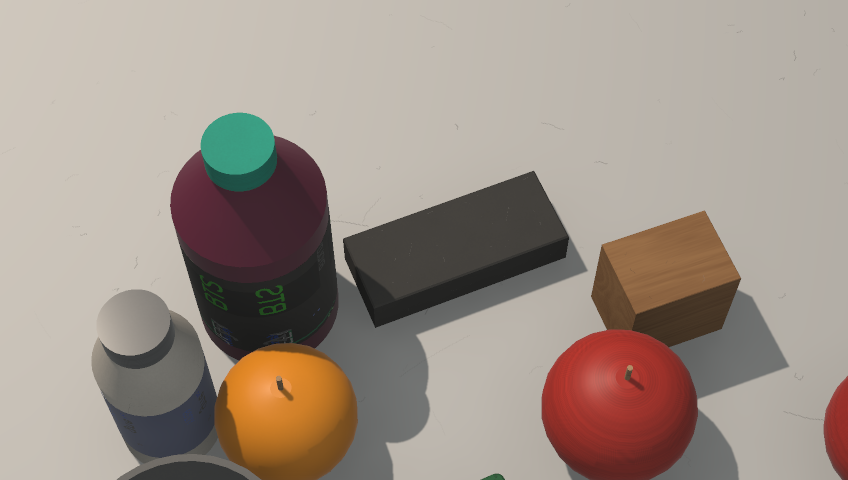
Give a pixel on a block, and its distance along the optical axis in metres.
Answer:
(666, 281), 0.681 metres

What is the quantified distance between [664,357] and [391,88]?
22.8 cm

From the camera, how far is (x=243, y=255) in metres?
0.631

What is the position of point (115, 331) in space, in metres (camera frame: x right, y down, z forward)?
(-0.125, 0.037, 0.610)

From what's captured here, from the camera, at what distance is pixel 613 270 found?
0.686m

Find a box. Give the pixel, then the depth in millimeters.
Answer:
(455,248), 725 millimeters

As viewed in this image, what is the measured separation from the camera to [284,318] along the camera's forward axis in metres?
0.680

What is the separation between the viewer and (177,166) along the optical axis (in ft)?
2.541

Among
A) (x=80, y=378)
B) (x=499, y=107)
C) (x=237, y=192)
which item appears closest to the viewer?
(x=237, y=192)

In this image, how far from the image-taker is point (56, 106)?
2.601ft

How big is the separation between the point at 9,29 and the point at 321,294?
0.260 meters

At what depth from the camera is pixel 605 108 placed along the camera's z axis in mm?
791

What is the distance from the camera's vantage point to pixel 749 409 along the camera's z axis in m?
0.708

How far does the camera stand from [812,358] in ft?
2.364

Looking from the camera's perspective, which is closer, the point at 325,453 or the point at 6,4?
the point at 325,453

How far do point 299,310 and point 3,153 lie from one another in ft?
0.666

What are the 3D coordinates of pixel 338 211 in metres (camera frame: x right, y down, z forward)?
(-0.043, -0.014, 0.761)

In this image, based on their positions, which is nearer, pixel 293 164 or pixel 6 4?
pixel 293 164

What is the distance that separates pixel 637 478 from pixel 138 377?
0.718 feet
